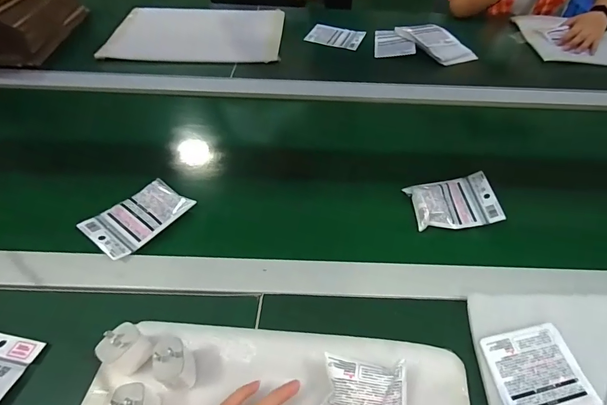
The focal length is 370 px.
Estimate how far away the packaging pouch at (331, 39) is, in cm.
97.3
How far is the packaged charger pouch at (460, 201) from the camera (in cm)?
58.8
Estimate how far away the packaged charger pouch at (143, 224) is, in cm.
55.5
